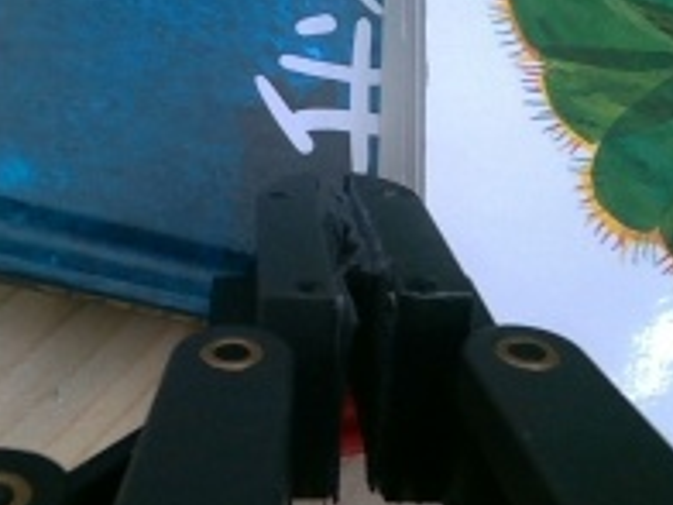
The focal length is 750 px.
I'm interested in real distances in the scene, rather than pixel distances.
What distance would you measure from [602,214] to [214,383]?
7.2cm

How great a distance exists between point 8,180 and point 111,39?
0.028 meters

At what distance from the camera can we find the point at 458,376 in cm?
7.5

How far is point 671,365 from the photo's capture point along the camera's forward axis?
11.2 cm

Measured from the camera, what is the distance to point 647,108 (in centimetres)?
12.4

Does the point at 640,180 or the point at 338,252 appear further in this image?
the point at 640,180

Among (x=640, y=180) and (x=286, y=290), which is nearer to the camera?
(x=286, y=290)

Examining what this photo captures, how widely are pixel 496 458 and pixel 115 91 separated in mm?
78

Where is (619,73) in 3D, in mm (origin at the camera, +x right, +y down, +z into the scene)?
(45, -29, 124)

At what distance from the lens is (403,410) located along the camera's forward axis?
81mm

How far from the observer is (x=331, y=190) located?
0.116m

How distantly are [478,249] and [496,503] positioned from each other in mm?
43

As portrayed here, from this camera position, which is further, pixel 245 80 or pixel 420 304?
pixel 245 80

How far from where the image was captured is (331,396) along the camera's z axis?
0.258 feet

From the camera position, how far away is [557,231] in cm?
11.2

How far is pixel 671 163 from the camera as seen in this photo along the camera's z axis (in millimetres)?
123

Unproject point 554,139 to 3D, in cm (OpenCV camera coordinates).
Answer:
(3.3, -1.7, 11.6)
